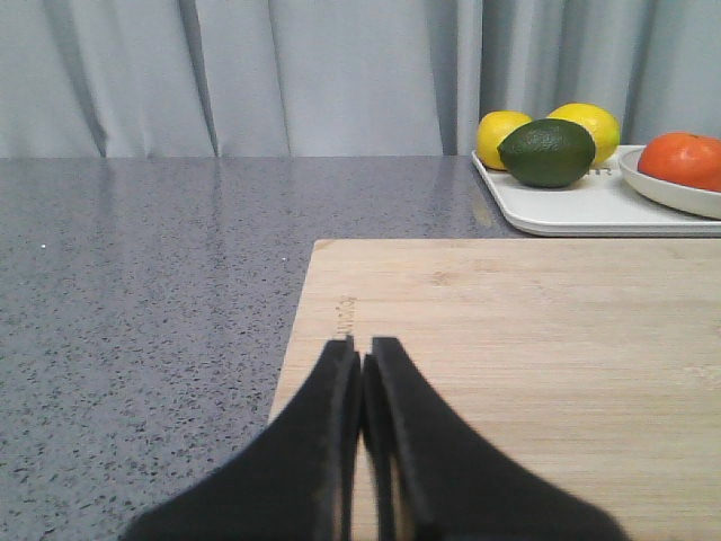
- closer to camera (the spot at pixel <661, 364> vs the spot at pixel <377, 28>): The spot at pixel <661, 364>.
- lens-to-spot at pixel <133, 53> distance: 61.8 cm.
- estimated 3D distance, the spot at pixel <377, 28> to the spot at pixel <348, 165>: 15.3 cm.
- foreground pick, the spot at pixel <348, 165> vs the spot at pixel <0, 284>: The spot at pixel <0, 284>.
